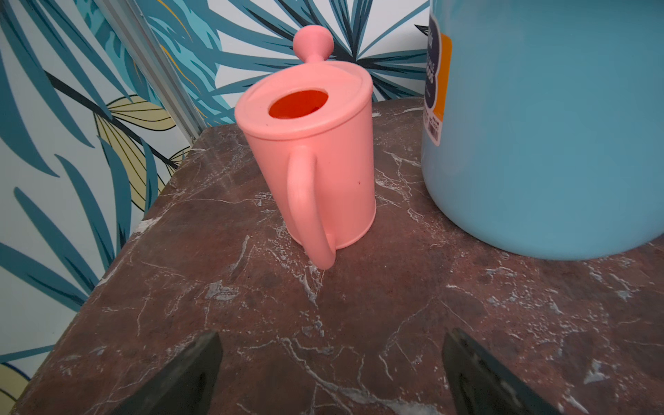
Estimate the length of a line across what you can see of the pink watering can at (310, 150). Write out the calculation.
Actual span ≈ 8.1 cm
Edge pixels: (262, 173), (371, 121)
Span in pixels = √((371 − 262)² + (173 − 121)²) = 121 px
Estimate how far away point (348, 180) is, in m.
0.164
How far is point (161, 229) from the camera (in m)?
0.270
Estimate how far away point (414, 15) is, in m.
0.328
